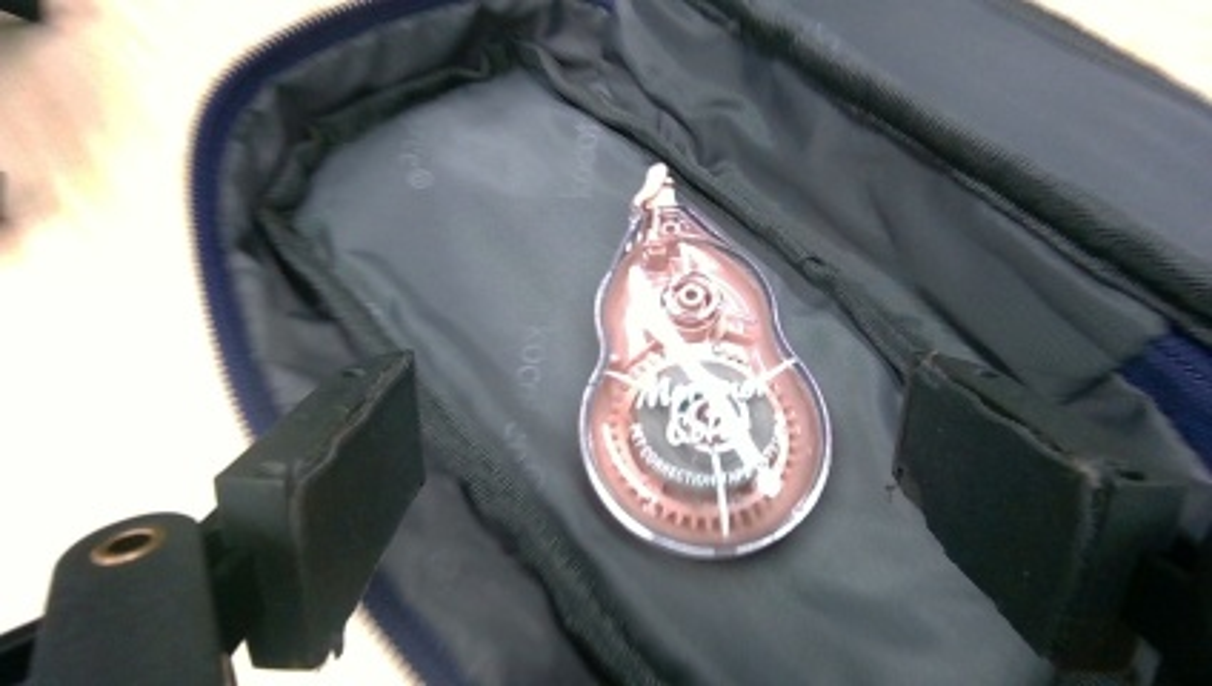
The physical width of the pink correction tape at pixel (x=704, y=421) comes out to 0.052 meters.
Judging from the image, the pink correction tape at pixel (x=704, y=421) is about 0.077 meters long.
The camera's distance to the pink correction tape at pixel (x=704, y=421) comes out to 0.139 meters.
